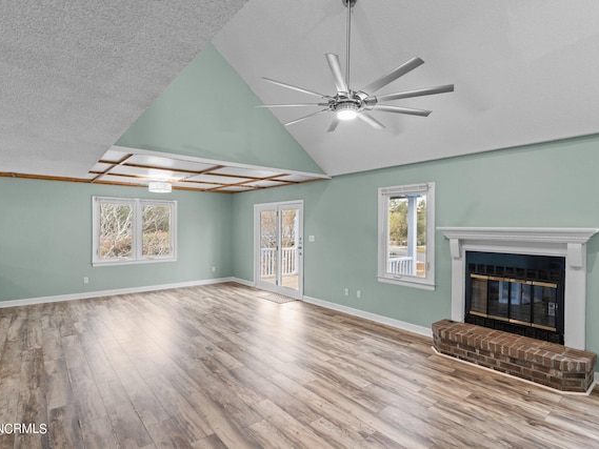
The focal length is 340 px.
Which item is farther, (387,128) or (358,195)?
(358,195)

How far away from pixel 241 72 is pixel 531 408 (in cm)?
510

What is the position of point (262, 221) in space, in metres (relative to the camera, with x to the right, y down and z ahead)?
(-0.87, -0.08, 7.93)

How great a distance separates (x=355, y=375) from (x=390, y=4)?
3.49 metres

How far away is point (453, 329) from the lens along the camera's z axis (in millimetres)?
3962

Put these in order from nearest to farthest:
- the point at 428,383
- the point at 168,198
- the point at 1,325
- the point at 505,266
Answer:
the point at 428,383 < the point at 505,266 < the point at 1,325 < the point at 168,198

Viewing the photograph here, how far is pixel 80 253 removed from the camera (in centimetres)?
653

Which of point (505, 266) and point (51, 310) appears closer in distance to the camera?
point (505, 266)

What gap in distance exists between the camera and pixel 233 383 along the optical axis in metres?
3.20

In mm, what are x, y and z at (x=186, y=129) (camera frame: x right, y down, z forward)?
(-1523, -1280, 4518)

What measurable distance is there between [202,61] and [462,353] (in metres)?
4.95

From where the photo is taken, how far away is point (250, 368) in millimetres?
3531

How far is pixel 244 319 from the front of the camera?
17.5ft

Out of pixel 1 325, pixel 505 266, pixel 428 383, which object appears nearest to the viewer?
pixel 428 383

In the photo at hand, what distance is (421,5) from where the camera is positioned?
2913 mm

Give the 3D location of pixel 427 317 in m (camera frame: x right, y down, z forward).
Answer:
(1.74, 1.25, 4.64)

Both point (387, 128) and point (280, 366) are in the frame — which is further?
point (387, 128)

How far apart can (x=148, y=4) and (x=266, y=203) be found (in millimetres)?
6764

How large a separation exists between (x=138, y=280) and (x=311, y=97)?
5417mm

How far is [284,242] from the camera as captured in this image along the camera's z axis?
310 inches

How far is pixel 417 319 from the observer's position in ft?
15.6

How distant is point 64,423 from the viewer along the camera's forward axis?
8.30ft

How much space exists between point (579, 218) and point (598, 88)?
1.22 metres
